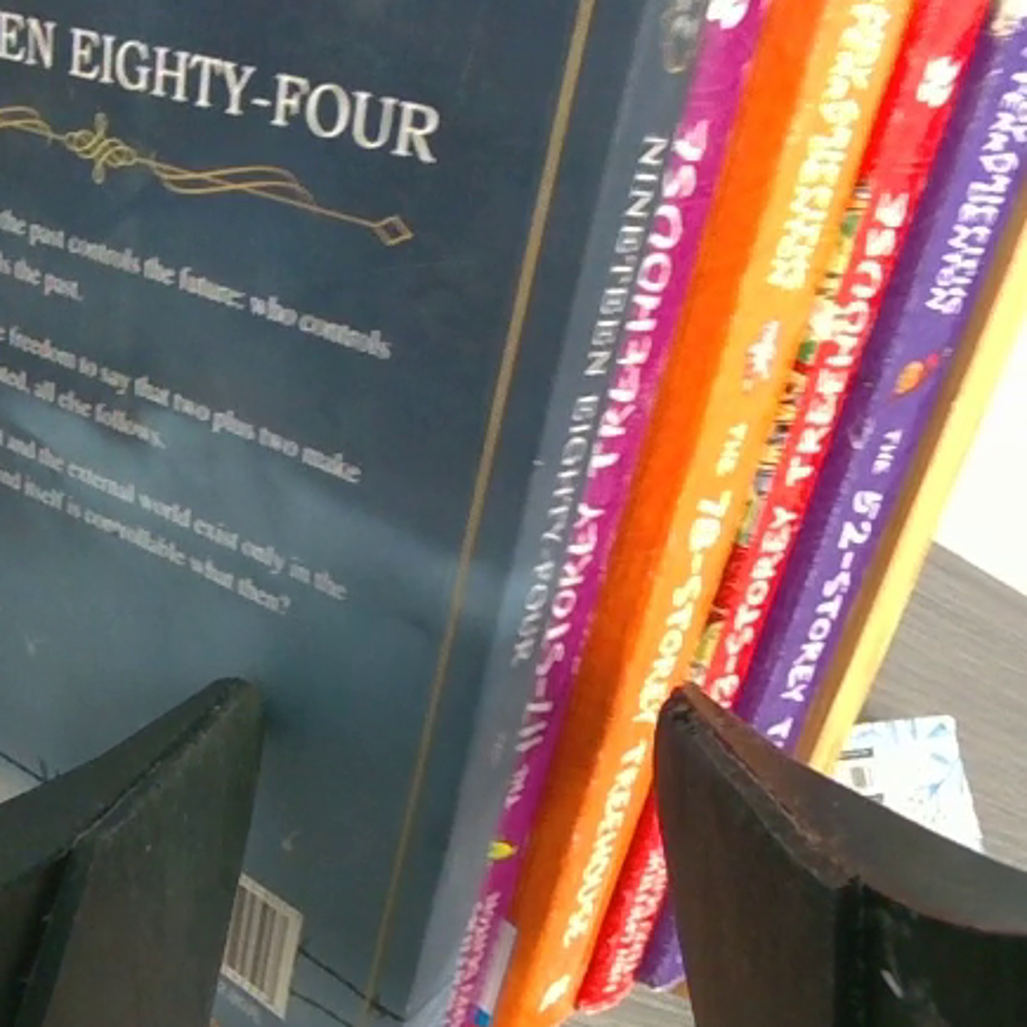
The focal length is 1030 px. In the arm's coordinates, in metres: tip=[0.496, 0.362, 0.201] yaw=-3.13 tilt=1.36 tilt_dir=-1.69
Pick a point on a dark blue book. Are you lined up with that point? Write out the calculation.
Dark blue book: pixel (187, 258)
Spot straight below the gripper: (450, 704)
Offset right in the picture ≈ -0.050 m
Offset up in the picture ≈ 0.045 m
Picture right, in the arm's axes = (cos(yaw), sin(yaw)) = (cos(-3.13), sin(-3.13)) = (-1.000, -0.012)
Picture up, in the arm's axes = (-sin(yaw), cos(yaw)) = (0.012, -1.000)
Move = offset right * picture right + offset up * picture up = -0.050 * (-1.000, -0.012) + 0.045 * (0.012, -1.000) = (0.051, -0.044) m
Goal = tip + move = (0.496, 0.362) + (0.051, -0.044) = (0.547, 0.318) m
Distance to move = sqrt(0.051^2 + (-0.044)^2) = 0.067 m
Lined up (within 0.02 m)? 0.067 >= 0.02, so no
